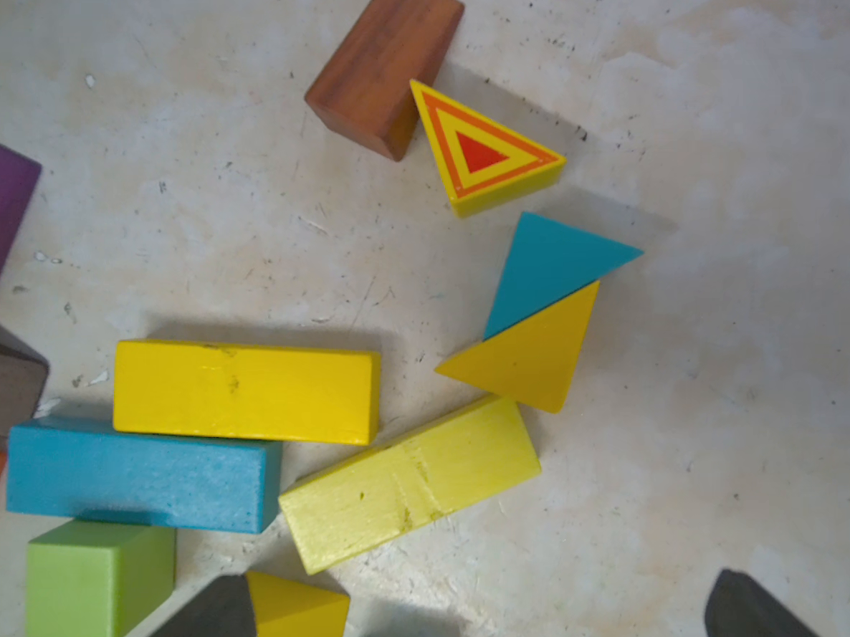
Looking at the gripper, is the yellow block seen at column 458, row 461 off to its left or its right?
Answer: left
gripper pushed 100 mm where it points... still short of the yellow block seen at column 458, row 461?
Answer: No
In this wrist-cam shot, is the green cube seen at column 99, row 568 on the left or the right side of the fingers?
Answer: left
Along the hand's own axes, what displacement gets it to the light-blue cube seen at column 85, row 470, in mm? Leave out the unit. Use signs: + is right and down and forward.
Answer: (-141, 33, 64)
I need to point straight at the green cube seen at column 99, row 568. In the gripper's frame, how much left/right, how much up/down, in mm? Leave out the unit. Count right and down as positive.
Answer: (-123, 49)
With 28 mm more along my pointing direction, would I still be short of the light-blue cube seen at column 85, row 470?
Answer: Yes
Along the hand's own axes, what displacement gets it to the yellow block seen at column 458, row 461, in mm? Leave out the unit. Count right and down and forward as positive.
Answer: (-10, 29, 64)
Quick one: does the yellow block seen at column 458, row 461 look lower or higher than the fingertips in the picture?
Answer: Higher
